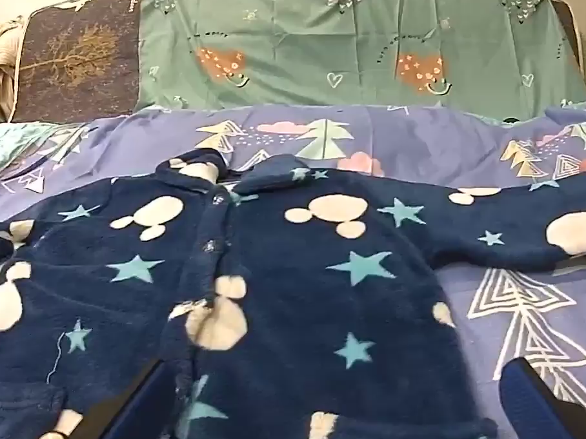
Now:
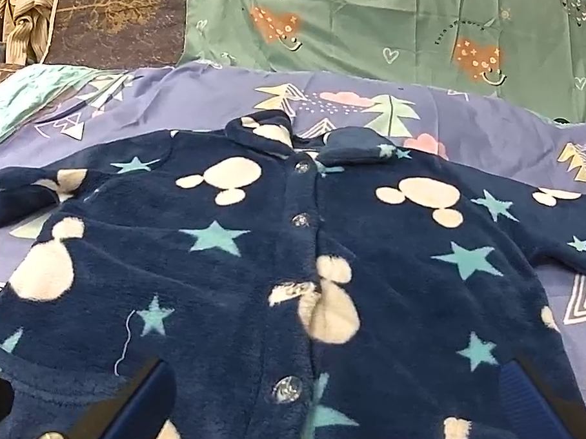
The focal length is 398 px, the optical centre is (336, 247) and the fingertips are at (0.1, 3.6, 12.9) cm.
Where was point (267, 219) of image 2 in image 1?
[179, 249]
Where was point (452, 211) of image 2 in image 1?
[356, 223]
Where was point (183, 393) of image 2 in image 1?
[92, 394]
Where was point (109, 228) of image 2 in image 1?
[50, 268]
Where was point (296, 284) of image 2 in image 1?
[193, 302]
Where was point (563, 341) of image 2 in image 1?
[461, 336]
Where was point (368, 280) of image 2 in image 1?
[261, 293]
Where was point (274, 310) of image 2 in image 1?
[169, 324]
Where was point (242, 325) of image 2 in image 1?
[140, 339]
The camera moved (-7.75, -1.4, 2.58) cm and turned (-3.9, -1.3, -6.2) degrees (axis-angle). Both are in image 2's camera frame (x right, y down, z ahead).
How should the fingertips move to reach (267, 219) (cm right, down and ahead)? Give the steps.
Match in image 1: (179, 249)
Lens distortion: too large to triangulate
Depth by eye: about 32.3 cm
Right of the camera = (x - centre x) * depth / focal length = (267 - 336) * 32.3 / 398 = -5.6 cm
Down from the camera = (y - centre y) * depth / focal length = (219 - 247) * 32.3 / 398 = -2.3 cm
From the fingertips = (right, down, depth) - fingertips = (-5.6, -2.3, 32.3) - (0.1, 3.6, 12.9) = (-5.7, -5.9, 19.4) cm
Between the fingers? no
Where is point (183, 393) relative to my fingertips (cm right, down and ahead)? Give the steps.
Match in image 1: (92, 394)
Lens distortion: too large to triangulate
Depth by eye: about 18.8 cm
Right of the camera: about -8.1 cm
Down from the camera: about 7.7 cm
From the fingertips = (right, down, depth) - fingertips = (-8.1, 7.7, 18.8) - (0.1, 3.6, 12.9) = (-8.2, 4.1, 5.9) cm
Between the fingers? no
